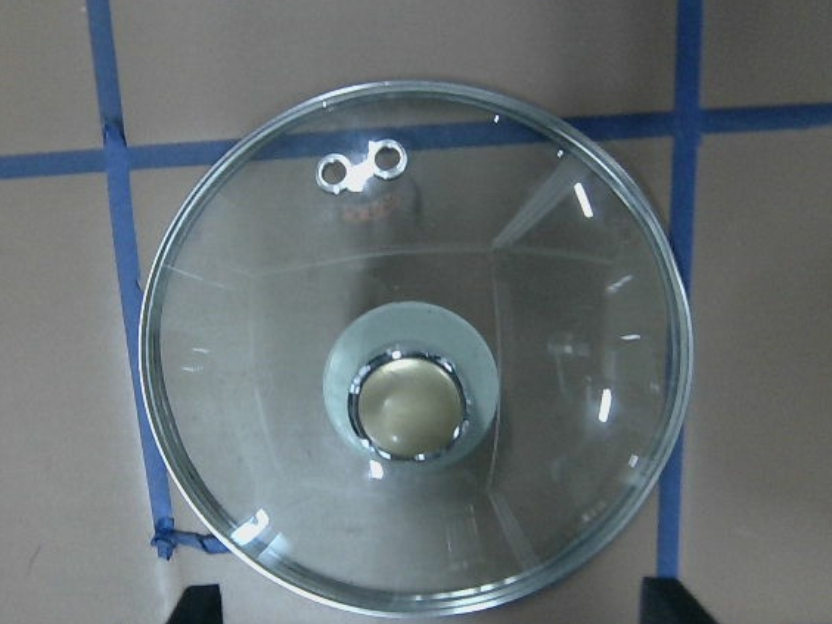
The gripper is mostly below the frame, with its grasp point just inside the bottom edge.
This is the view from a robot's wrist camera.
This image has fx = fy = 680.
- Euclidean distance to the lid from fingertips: 190 millimetres
